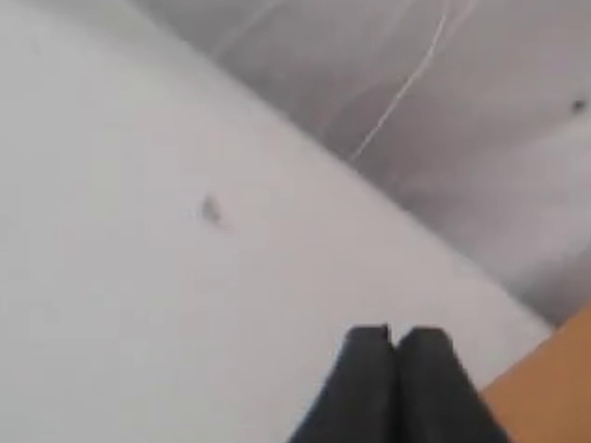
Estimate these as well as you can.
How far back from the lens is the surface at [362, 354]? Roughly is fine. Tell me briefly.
Somewhere near 11 cm.
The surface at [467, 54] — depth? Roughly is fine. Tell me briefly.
81 cm from the camera.
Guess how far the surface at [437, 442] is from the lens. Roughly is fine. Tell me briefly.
The camera is 9 cm from the surface at [437, 442].
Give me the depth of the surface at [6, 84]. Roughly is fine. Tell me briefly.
About 56 cm from the camera.
